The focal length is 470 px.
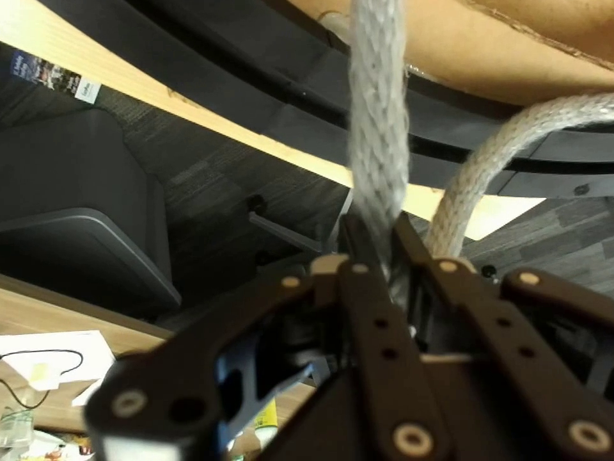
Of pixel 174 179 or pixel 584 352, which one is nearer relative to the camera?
pixel 584 352

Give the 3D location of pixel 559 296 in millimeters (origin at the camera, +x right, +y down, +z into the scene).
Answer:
(61, 16, 115)

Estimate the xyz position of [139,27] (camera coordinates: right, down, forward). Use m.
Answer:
(-0.070, -0.084, 0.195)

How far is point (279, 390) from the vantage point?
4.59 inches

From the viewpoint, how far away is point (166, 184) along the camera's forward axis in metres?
1.553

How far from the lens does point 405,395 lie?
0.074 metres

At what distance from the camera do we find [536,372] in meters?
0.081

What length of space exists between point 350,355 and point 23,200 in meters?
1.142

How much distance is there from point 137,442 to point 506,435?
0.060 m

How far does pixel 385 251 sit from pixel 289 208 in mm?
1578

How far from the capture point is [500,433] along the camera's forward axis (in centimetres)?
7.8

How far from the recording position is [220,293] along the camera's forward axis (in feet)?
6.865

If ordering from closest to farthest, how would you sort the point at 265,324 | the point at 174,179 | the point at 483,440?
the point at 483,440
the point at 265,324
the point at 174,179

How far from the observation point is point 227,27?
0.203 metres

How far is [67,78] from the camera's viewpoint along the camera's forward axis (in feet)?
3.954

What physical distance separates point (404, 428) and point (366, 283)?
52mm

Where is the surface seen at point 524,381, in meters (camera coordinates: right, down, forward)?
(0.036, 0.025, 0.079)

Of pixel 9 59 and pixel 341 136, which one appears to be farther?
pixel 9 59

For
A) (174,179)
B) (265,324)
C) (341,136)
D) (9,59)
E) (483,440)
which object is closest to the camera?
(483,440)

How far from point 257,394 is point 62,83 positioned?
133.6 centimetres

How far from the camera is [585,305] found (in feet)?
0.366

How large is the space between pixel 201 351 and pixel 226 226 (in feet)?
5.541

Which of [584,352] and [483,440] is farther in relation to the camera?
[584,352]
